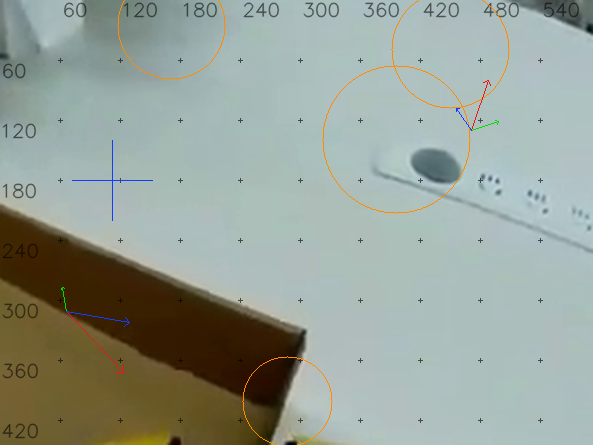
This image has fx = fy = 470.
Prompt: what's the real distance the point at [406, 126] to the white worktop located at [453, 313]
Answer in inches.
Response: 7.2

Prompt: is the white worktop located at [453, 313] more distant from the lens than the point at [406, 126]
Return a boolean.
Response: False

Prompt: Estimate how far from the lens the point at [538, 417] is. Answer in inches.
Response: 8.3

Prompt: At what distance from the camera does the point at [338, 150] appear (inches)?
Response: 13.7

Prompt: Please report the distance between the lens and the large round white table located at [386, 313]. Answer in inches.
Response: 9.8

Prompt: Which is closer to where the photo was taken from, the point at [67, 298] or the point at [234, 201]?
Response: point at [67, 298]

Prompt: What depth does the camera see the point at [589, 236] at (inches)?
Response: 12.2

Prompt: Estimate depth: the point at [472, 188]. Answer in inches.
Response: 13.1

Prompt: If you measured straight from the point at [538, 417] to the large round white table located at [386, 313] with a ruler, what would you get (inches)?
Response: 4.2

